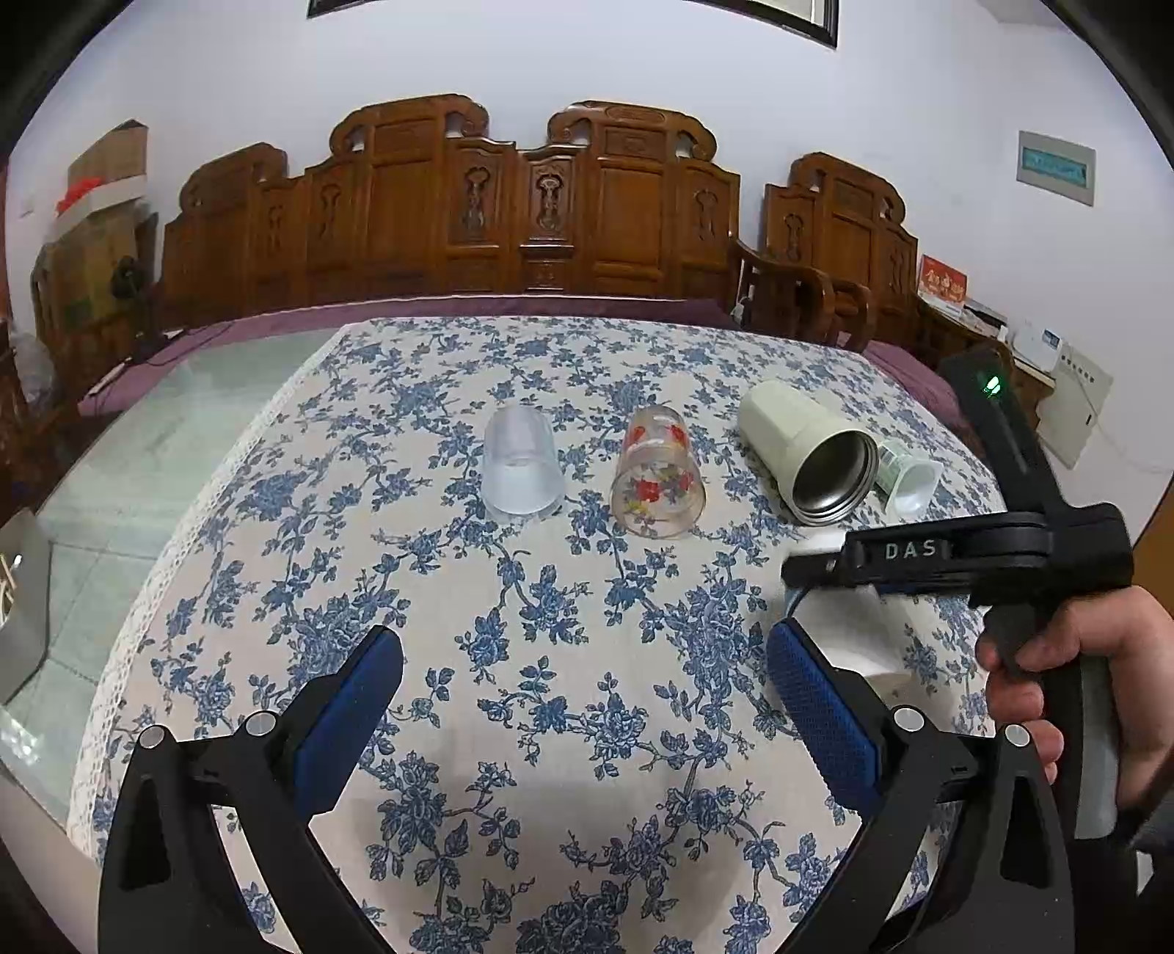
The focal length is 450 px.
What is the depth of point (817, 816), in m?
0.168
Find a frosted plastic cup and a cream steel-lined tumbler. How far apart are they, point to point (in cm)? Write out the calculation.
Frosted plastic cup: pixel (519, 469), depth ≈ 30.9 cm
Cream steel-lined tumbler: pixel (808, 450), depth ≈ 30.5 cm
Gap in the image plane ≈ 21.1 cm
Depth gap = 30.9 - 30.5 = 0.4 cm
Distance = √(gap in the image plane² + depth gap²) = √(21.1² + 0.4²) = 21.1 cm
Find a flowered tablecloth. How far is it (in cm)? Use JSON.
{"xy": [514, 624], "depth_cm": 25.6}
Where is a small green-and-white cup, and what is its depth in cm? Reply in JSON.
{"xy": [907, 476], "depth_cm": 35.6}
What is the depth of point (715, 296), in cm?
129.1
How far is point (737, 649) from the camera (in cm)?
25.2
